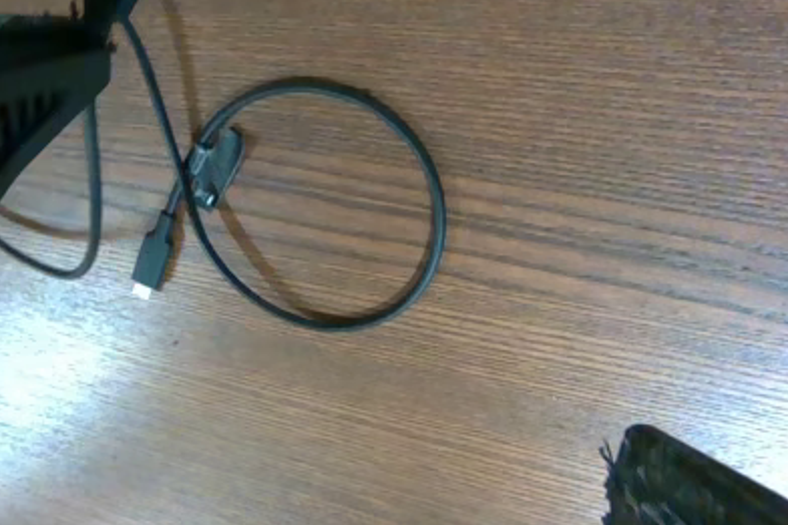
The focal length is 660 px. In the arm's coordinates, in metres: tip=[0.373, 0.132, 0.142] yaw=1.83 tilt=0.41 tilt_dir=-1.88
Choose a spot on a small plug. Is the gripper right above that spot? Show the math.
Small plug: pixel (149, 272)
Spot straight below the gripper: (450, 227)
Error right in the image ≈ -0.125 m
Error up in the image ≈ -0.030 m
Image right, in the arm's axes = (cos(yaw), sin(yaw)) = (cos(1.83), sin(1.83)) = (-0.256, 0.967)
Image up, in the arm's axes = (-sin(yaw), cos(yaw)) = (-0.967, -0.256)
Move = error right * image right + error up * image up = -0.125 * (-0.256, 0.967) + (-0.030) * (-0.967, -0.256) = (0.061, -0.113) m
Target = tip + move = (0.373, 0.132) + (0.061, -0.113) = (0.434, 0.019) m
Length of the move = sqrt(0.061^2 + (-0.113)^2) = 0.128 m
Lined up (within 0.02 m)? 0.128 >= 0.02, so no
